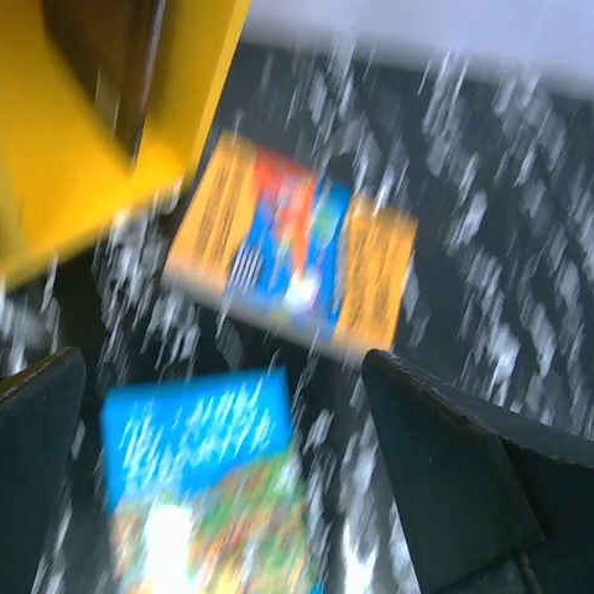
- A horizontal line sweeps up the photo from the bottom edge. Which of the orange book near (293, 241) or the blue book near (207, 483) does it touch first?
(A) the orange book (B) the blue book
- B
- If the items were numbered upward starting from the bottom of the picture, which of the blue book near (207, 483) or the orange book near (293, 241) gets the smaller number?
(A) the orange book (B) the blue book
- B
- After a quarter turn to the left, which edge would the blue book near (207, 483) be closer to, the bottom or top?
(A) bottom (B) top
- A
